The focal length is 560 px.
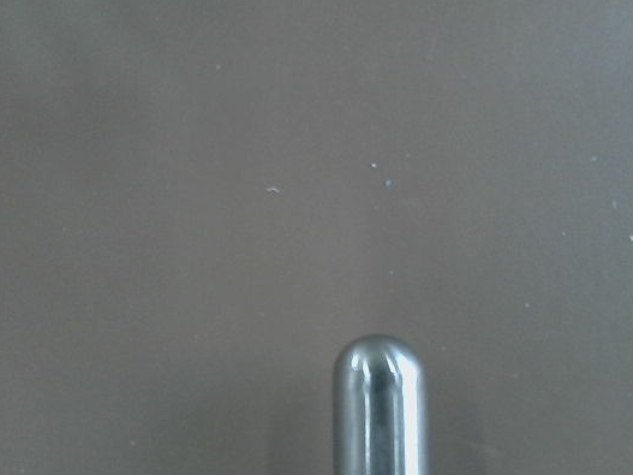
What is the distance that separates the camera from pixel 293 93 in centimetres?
17.5

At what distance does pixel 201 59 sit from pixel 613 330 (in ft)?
0.499

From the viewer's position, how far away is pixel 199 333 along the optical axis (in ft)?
0.554

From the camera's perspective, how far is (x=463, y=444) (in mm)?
164

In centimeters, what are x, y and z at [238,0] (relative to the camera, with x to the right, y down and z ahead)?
(-2.4, -7.4, 17.8)

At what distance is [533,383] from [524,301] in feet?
0.081

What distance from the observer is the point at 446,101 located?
17.4cm

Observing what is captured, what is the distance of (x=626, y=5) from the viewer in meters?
0.175

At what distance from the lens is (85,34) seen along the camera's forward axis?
17.8cm

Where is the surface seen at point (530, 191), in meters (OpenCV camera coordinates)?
(0.066, -0.014, 0.171)

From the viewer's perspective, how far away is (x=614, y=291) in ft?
0.550

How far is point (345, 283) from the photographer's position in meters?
0.169

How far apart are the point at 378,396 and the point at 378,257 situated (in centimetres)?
4.1

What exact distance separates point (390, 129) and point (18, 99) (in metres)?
0.115

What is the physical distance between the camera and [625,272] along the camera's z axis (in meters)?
0.168

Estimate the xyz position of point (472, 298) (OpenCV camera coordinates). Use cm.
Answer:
(4.8, 1.9, 16.8)

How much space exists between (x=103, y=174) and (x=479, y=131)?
11.7 centimetres

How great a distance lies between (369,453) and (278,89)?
0.112 meters
